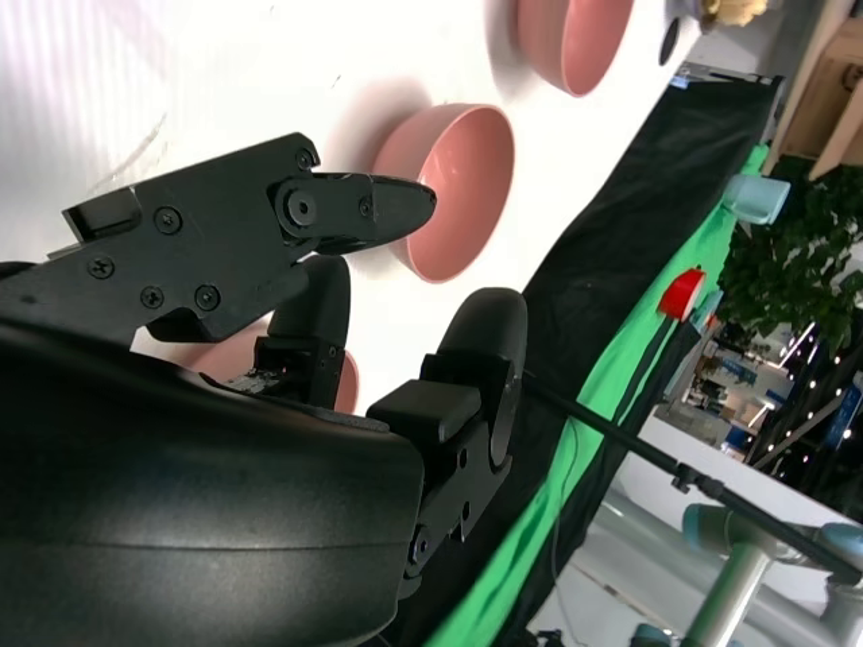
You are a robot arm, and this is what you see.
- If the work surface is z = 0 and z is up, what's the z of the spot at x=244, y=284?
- About 17.0 centimeters
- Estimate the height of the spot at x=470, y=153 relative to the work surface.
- About 3.0 centimeters
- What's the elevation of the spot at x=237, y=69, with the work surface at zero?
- About 0.0 centimeters
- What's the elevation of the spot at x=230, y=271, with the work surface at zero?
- About 17.0 centimeters
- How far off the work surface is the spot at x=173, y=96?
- About 0.0 centimeters
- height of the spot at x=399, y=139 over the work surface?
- About 2.5 centimeters
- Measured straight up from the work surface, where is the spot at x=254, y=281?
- About 17.0 centimeters
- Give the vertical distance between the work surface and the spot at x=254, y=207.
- About 16.6 centimeters
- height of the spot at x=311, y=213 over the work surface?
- About 16.8 centimeters
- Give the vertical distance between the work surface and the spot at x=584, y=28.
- About 3.3 centimeters
